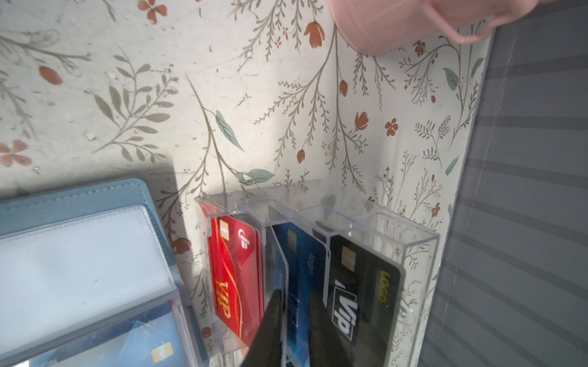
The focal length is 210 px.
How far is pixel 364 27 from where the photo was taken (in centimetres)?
13.8

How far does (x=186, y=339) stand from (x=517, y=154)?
40.2 cm

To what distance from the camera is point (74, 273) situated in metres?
0.11

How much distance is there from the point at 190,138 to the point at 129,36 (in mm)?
53

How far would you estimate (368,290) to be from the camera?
92 mm

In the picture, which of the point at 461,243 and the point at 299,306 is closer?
the point at 299,306

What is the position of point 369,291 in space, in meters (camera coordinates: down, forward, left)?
(0.045, 0.092, -0.033)

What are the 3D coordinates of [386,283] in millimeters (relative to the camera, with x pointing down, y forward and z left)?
(39, 86, -38)

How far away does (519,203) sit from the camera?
0.880 feet

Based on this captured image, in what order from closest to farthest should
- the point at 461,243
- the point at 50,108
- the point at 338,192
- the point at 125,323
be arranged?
the point at 50,108 < the point at 125,323 < the point at 338,192 < the point at 461,243

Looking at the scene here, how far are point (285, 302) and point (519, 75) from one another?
36.8 centimetres

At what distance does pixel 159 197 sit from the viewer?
0.13 meters

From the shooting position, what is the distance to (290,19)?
0.14 metres

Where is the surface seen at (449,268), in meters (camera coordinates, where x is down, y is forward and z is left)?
(0.138, 0.358, -0.270)

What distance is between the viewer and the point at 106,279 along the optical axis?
0.371 ft

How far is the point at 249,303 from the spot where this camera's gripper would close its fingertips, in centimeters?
3.6

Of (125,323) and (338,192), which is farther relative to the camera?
(338,192)

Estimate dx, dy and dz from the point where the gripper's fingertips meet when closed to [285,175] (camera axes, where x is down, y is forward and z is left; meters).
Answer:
(-0.057, 0.069, 0.006)

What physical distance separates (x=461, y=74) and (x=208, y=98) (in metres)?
0.27

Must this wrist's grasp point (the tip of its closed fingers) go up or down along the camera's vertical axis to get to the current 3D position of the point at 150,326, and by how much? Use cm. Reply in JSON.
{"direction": "down", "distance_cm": 3.0}

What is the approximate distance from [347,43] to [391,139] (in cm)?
9.4

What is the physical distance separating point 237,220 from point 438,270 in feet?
1.16

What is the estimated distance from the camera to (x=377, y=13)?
0.405ft

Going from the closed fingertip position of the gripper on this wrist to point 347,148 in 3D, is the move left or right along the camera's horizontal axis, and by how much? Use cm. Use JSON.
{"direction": "right", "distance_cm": 4.9}

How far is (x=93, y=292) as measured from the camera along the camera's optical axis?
0.366 feet

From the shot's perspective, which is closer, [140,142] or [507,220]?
[140,142]

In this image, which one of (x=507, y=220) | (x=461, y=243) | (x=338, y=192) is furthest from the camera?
(x=461, y=243)
